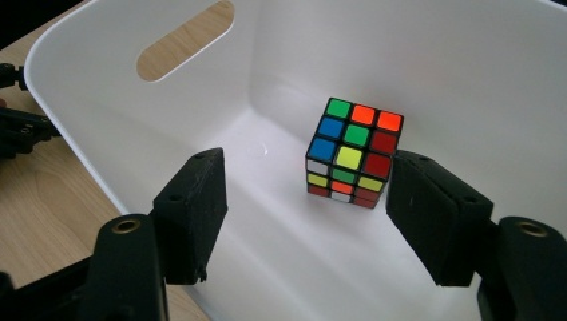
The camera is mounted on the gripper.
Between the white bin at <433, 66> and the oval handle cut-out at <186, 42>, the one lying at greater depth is the oval handle cut-out.
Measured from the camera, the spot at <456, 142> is 205 millimeters away.
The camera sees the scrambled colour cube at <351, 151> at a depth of 193 millimeters.
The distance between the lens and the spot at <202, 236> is 77 millimeters.
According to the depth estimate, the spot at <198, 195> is 75 millimeters from the camera.
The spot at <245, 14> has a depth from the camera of 219 millimeters.
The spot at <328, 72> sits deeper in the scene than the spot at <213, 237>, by 162 millimeters.
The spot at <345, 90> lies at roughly 248 millimeters from the camera.
